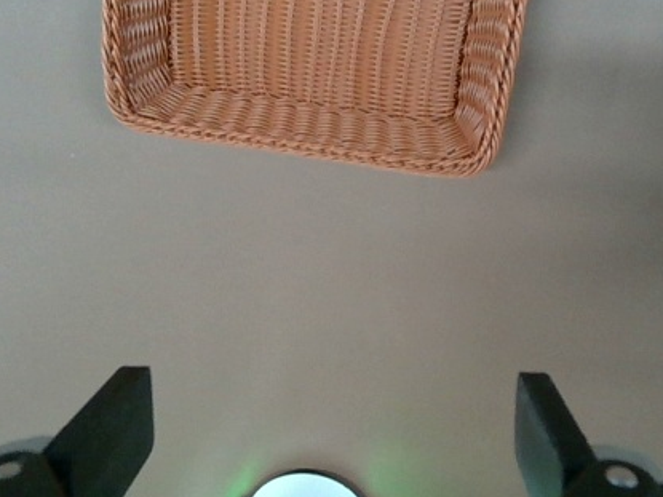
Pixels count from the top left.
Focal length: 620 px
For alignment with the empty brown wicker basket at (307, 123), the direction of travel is left.
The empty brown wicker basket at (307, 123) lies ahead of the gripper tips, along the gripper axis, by 413 millimeters.
